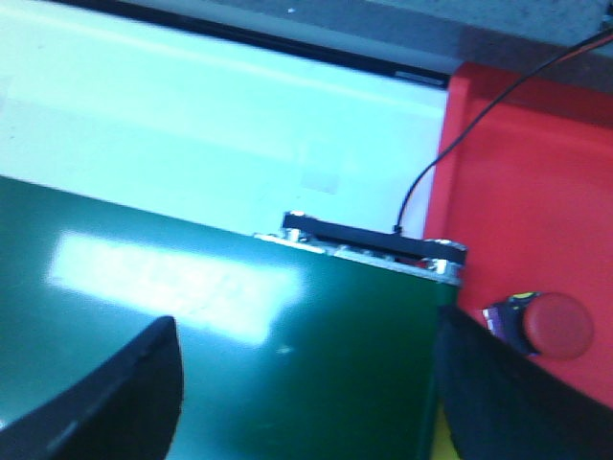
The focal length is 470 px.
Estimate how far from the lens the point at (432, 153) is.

14.4 inches.

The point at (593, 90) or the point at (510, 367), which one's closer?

The point at (510, 367).

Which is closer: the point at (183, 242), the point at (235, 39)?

The point at (183, 242).

